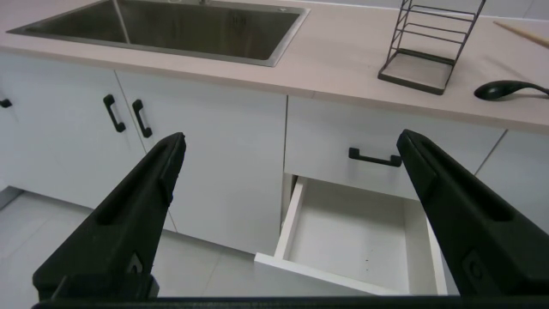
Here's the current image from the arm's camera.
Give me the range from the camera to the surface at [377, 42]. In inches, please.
26.0 in

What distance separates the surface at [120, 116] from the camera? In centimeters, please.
68.4 cm

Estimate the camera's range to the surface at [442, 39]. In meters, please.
0.681 m

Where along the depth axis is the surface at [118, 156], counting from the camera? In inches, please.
31.1 in

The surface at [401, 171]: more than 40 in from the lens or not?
no

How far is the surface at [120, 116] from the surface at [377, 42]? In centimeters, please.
63.9 cm

